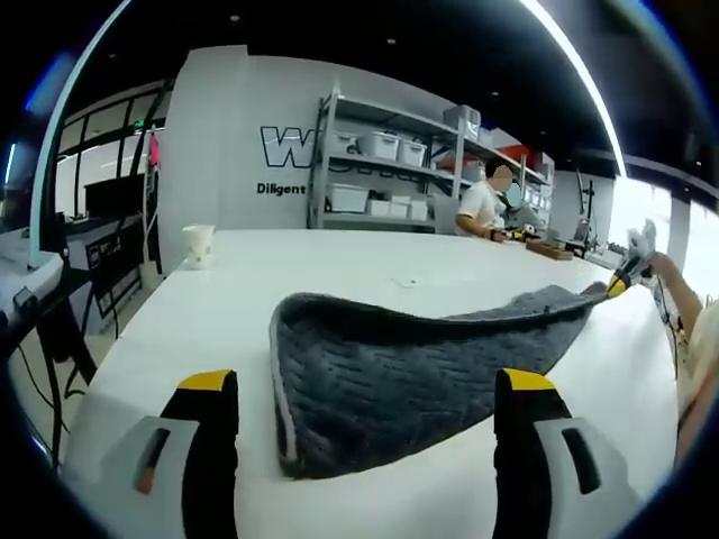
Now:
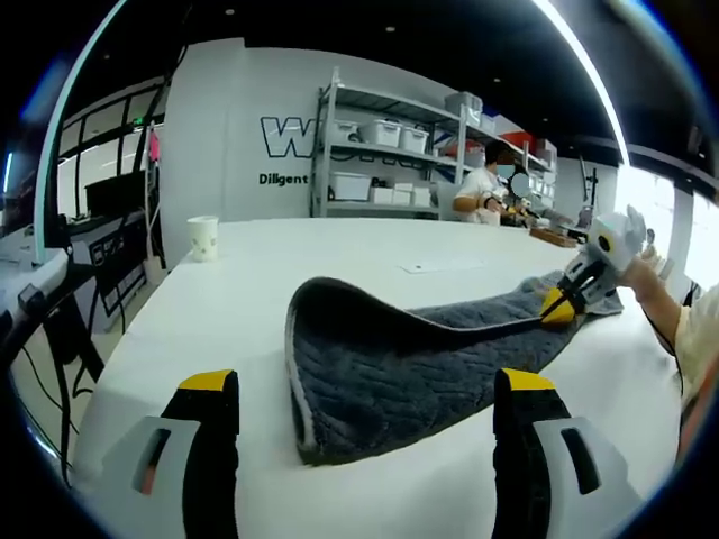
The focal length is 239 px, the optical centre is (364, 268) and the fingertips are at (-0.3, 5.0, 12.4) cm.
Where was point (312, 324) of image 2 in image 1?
[297, 340]
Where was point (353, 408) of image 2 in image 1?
[336, 423]
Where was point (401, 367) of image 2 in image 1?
[387, 384]
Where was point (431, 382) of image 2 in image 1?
[417, 400]
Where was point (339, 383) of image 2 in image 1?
[323, 399]
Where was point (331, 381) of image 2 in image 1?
[316, 396]
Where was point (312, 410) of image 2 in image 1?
[296, 424]
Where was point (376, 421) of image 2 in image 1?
[359, 437]
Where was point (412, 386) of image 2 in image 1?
[397, 404]
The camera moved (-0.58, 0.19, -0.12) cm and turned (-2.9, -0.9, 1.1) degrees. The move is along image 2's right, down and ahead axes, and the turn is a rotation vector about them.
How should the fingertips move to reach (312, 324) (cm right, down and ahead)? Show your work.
In image 1: (297, 340)
Lens distortion: small
With the camera's turn undone = (297, 340) rotated by (2.9, 0.9, -1.1) degrees = (303, 328)
Disparity in x = 303 - 312 = -9 px, too small to triangulate
Depth: about 20.7 cm
Right of the camera: about -4.6 cm
Down from the camera: about 5.0 cm
Offset = (right, down, depth) - fingertips = (-4.6, 5.0, 20.7) - (-0.3, 5.0, 12.4) = (-4.3, 0.0, 8.3) cm
Would closing now pinch that exact spot? no
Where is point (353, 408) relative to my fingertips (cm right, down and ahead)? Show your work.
In image 1: (336, 423)
Lens distortion: large, but it has little effect on this depth
With the camera's turn undone = (336, 423) rotated by (2.9, 0.9, -1.1) degrees = (343, 407)
Disparity in x = 343 - 353 = -10 px
Pixels from centre = 343 - 364 = -21 px
Depth = (focal length * move right - pixels from centre * move ahead) / disparity = (239 * (-0.58) - (-21) * (-0.12)) / (-10) = (-138.62 - 2.52) / (-10) = -141.14 / (-10) = 14.1 cm
Right of the camera: about -0.7 cm
Down from the camera: about 9.3 cm
Offset = (right, down, depth) - fingertips = (-0.7, 9.3, 14.1) - (-0.3, 5.0, 12.4) = (-0.4, 4.3, 1.7) cm
Would closing now pinch that exact spot? no
